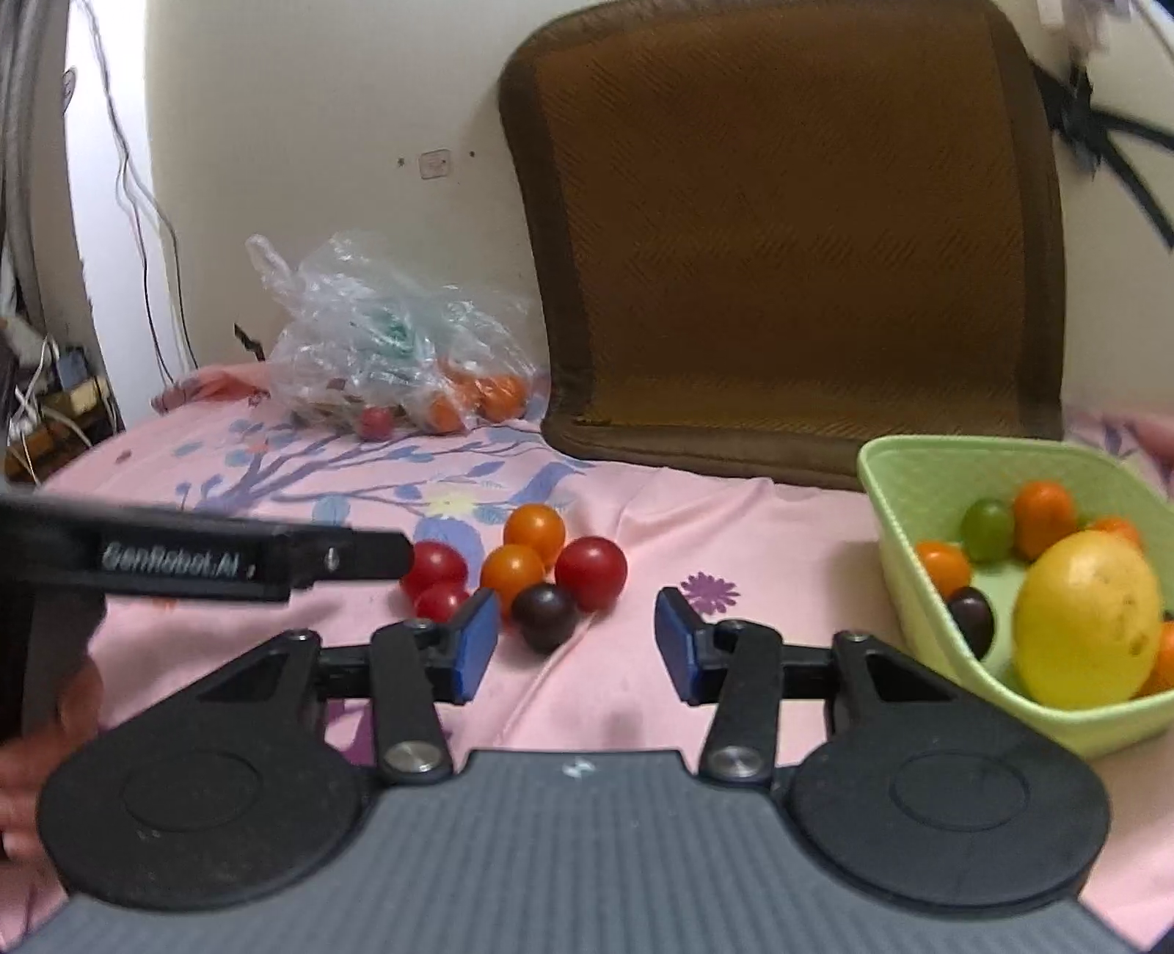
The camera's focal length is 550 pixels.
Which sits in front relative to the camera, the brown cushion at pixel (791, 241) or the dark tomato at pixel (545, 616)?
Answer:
The dark tomato is closer.
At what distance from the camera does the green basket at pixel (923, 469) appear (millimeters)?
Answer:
224 mm or so.
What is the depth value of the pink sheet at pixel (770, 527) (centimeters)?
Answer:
26.1 cm.
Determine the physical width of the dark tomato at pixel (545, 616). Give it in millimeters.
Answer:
Probably around 23 mm.
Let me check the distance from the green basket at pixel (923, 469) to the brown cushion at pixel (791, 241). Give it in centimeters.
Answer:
Straight line: 17.4 cm.
